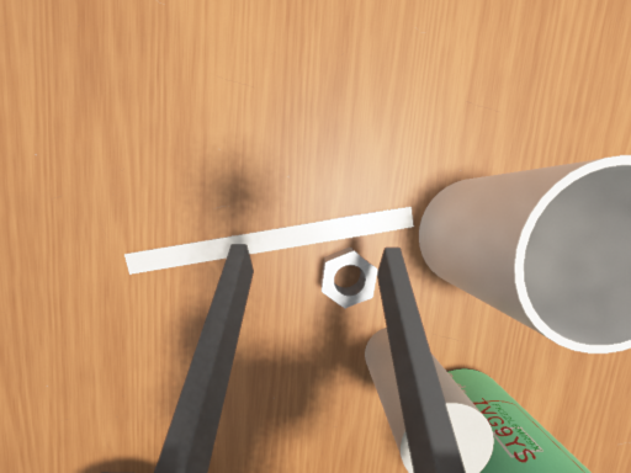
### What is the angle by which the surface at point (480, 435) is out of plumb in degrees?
90°.

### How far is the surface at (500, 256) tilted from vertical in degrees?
0°.

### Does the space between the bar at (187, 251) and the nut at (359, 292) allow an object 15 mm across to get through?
No.

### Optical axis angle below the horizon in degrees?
83°.

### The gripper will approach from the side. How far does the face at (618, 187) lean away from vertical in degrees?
0°.

